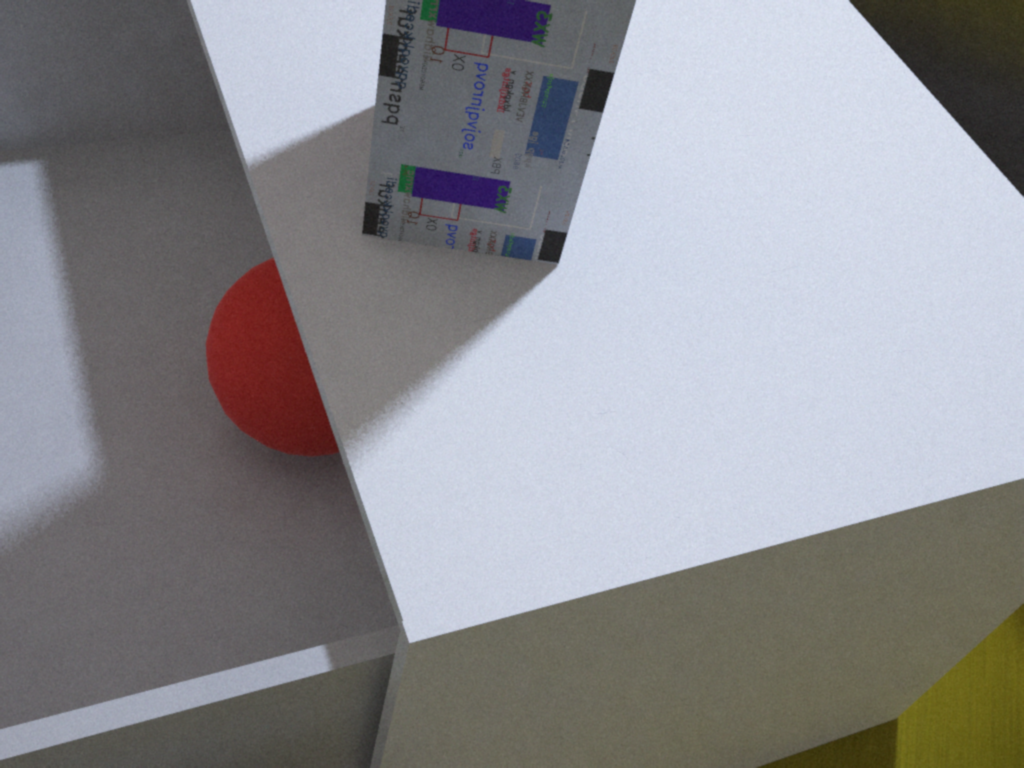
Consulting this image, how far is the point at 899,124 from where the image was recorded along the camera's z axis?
0.477 m

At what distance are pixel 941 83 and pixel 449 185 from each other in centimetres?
75.7

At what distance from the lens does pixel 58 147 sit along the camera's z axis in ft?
1.819

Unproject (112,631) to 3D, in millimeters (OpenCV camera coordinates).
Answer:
(-144, 89, 405)

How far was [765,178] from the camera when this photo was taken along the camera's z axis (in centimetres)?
43.7

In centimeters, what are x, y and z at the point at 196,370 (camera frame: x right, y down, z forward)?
(-13.6, -0.6, 48.4)

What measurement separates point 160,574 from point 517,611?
0.181 m

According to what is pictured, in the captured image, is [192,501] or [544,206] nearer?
[544,206]

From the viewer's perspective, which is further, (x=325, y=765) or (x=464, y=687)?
(x=325, y=765)

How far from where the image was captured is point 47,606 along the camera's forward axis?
0.406 metres

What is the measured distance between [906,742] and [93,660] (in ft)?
1.340

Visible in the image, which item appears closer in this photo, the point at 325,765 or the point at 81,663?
the point at 325,765

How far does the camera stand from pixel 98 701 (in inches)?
15.29

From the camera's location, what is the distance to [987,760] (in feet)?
1.921

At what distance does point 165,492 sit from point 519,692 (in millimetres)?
177

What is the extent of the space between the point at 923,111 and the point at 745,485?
0.768ft

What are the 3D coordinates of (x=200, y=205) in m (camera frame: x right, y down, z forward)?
(-0.151, -0.087, 0.547)

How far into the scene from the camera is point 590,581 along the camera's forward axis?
0.309 meters

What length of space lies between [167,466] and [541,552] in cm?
20.2

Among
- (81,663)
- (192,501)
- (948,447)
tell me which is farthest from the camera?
(192,501)

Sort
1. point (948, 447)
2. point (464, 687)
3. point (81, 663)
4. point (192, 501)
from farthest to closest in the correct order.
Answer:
point (192, 501), point (81, 663), point (948, 447), point (464, 687)

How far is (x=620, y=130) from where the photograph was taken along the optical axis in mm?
440

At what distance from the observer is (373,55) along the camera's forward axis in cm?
44.2
